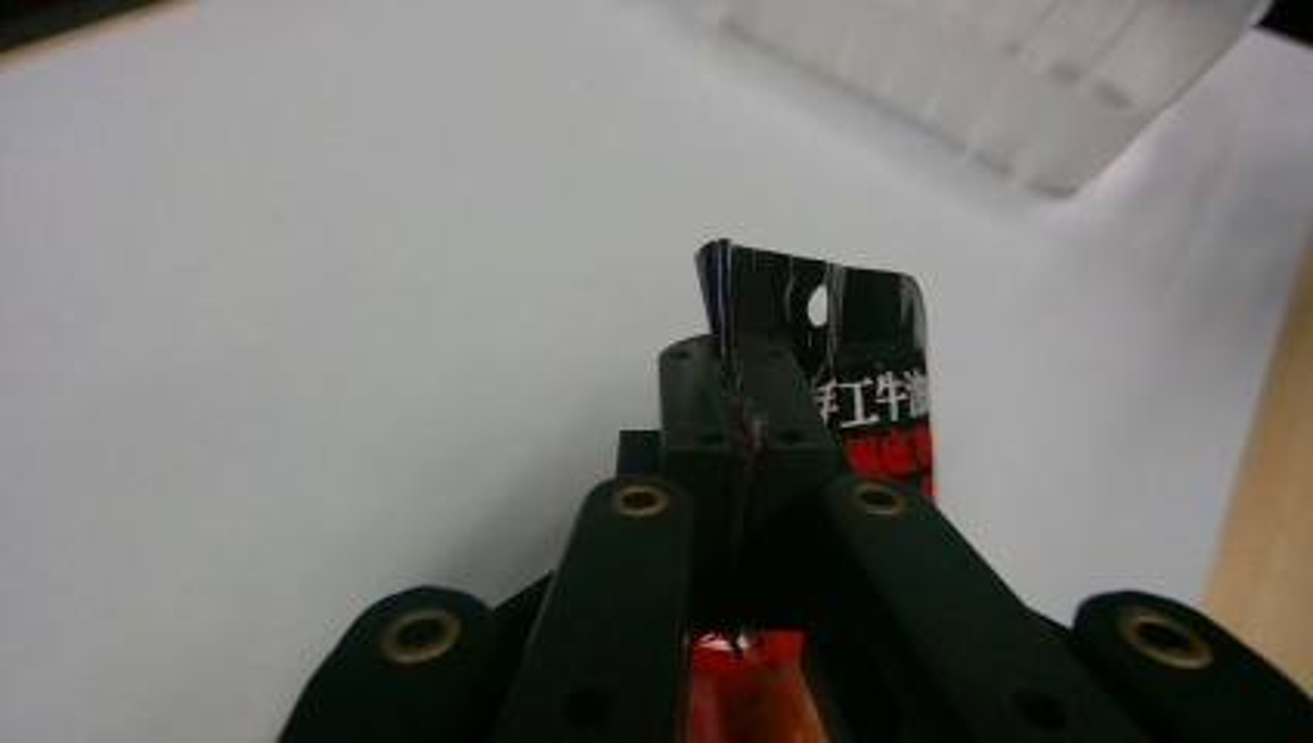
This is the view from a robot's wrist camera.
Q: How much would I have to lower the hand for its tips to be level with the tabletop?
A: 0.102 m
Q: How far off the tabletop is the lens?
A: 0.198 m
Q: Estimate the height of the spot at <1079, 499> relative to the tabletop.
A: 0.000 m
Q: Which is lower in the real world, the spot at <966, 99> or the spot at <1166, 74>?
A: the spot at <966, 99>
